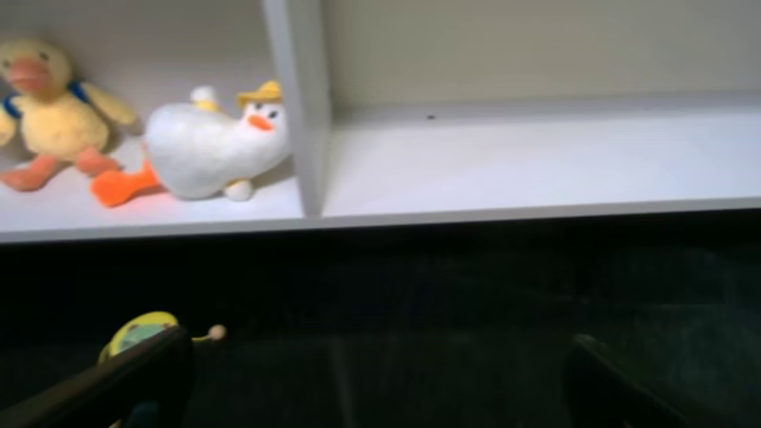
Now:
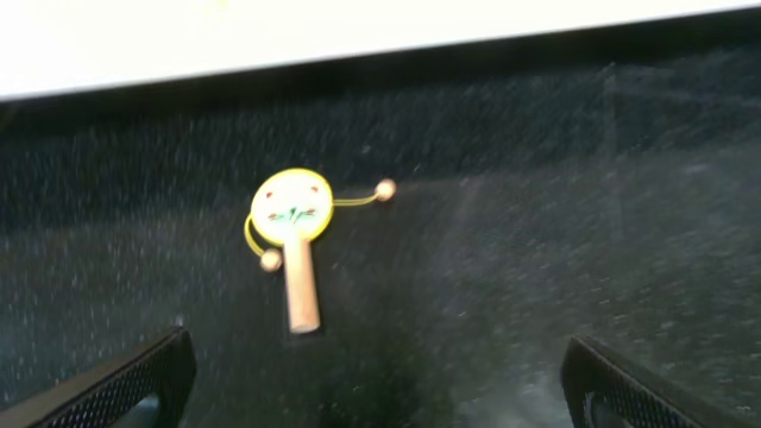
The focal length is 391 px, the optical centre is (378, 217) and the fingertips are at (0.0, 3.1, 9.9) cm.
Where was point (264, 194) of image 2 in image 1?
[130, 326]
